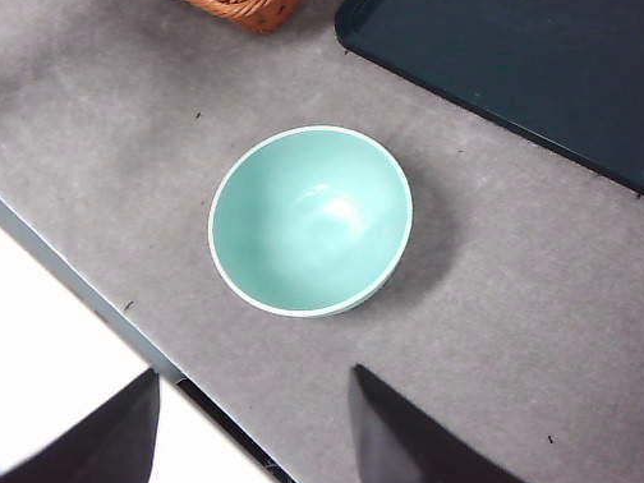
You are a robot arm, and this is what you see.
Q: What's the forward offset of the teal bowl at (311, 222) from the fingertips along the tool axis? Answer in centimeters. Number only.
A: 26.0
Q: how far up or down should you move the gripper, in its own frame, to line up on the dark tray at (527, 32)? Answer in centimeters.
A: up by 6.6
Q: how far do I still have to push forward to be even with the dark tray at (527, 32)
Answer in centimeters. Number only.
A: 30.9
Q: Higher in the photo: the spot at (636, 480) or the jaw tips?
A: the jaw tips
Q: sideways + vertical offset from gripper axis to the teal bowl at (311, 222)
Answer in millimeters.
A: right by 39, then down by 52
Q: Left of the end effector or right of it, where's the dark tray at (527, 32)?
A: right
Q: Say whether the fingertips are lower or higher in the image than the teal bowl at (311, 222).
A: lower
